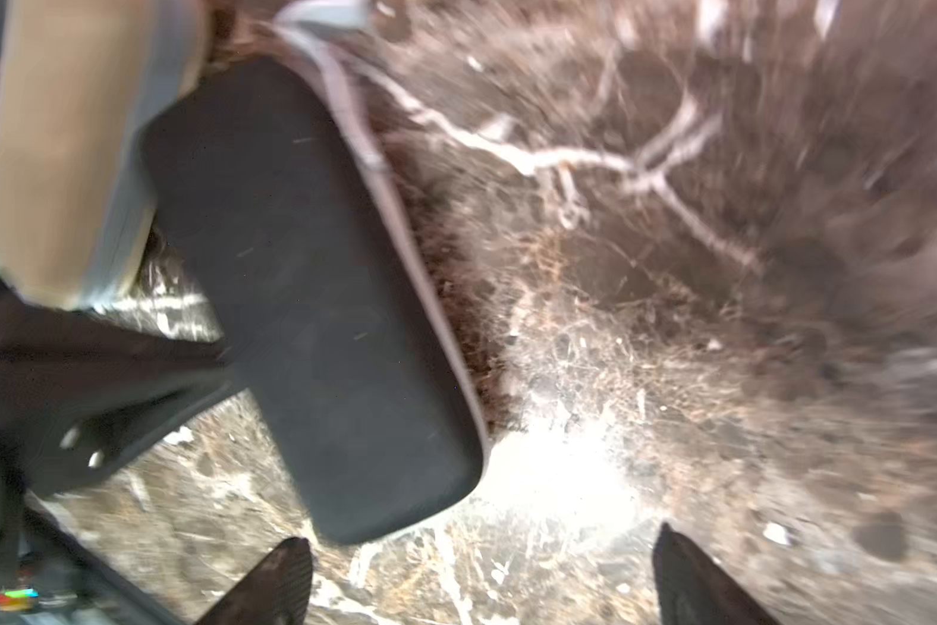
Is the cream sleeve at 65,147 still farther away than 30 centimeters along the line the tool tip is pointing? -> No.
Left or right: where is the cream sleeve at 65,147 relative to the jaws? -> Left for the cream sleeve at 65,147.
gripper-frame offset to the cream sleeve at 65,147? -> It's 19.8 centimeters to the left, 7.5 centimeters up and 13.9 centimeters forward.
